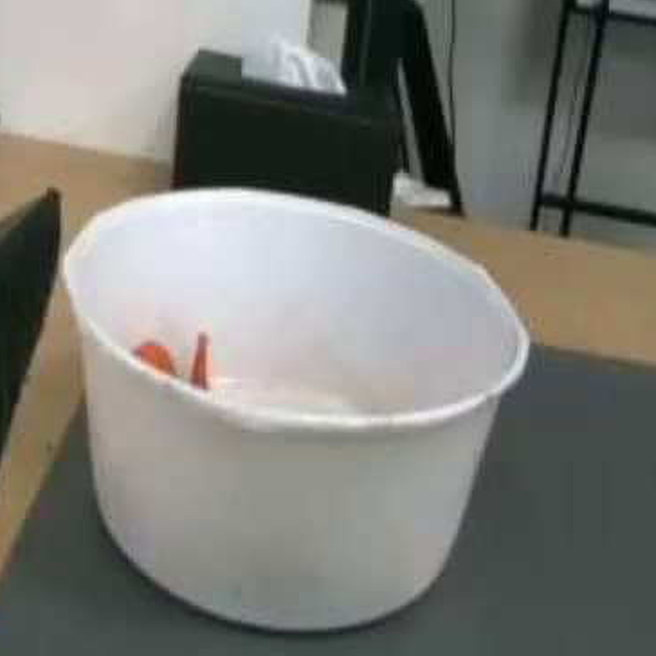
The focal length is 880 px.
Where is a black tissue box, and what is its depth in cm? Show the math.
Location: (283, 134)
Edges: (177, 117), (399, 145)
Apparent span = √((399 - 177)² + (145 - 117)²) = 224 px
True span ≈ 19.9 cm
Distance from the camera = focal length · true span / apparent span = 880 · 19.9 / 224 = 78.2 cm
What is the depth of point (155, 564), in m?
0.40
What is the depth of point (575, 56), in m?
2.84
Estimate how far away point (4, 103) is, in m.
0.91
